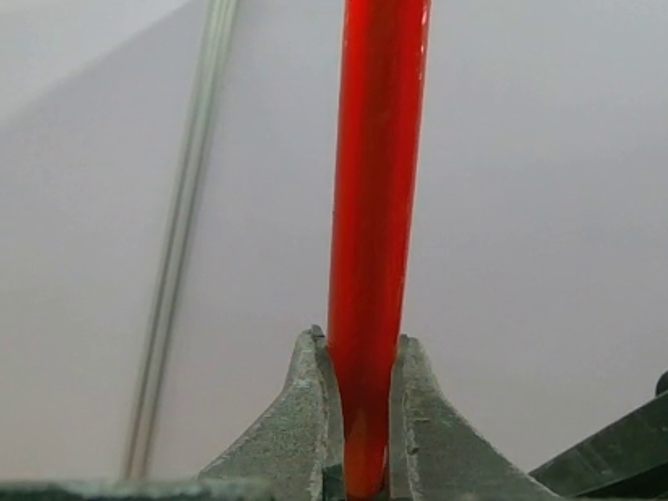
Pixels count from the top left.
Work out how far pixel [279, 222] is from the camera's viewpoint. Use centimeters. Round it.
100 centimeters
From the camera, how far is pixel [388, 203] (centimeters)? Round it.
10 centimeters
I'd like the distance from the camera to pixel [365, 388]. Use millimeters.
114 millimeters
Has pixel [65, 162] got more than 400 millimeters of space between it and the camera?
yes
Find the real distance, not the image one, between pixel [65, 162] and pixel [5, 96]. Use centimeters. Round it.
11 centimeters
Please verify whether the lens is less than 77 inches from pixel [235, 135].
yes
